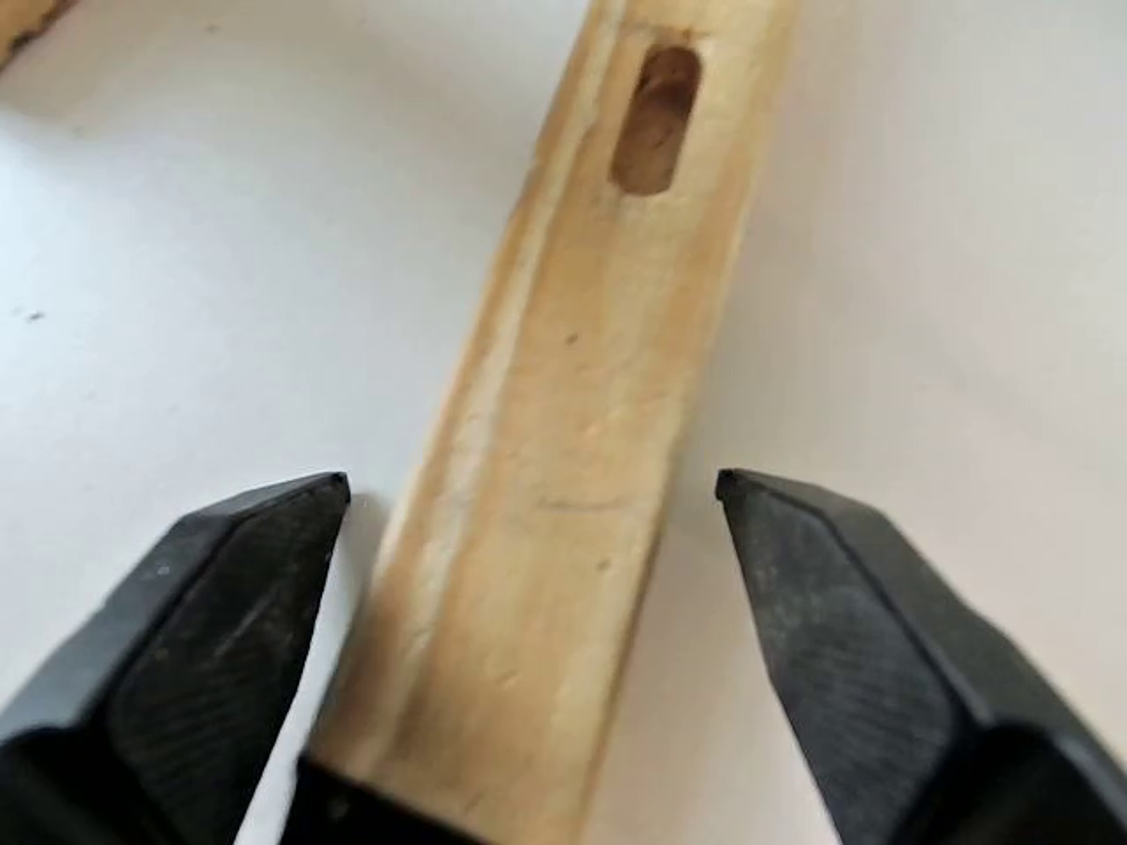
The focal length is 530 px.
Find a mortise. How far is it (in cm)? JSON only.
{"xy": [657, 120], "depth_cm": 9.7}
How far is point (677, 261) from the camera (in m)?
0.089
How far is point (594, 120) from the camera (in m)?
0.094
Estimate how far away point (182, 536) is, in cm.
6.6
